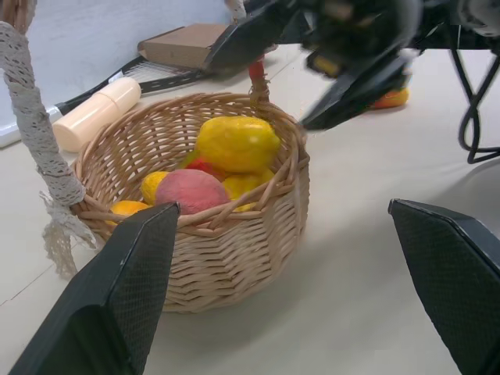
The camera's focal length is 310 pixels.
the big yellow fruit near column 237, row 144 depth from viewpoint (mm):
286
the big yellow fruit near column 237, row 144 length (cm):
7.9
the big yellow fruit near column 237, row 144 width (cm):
5.3
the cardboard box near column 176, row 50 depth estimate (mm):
719
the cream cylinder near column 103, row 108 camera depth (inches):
20.4
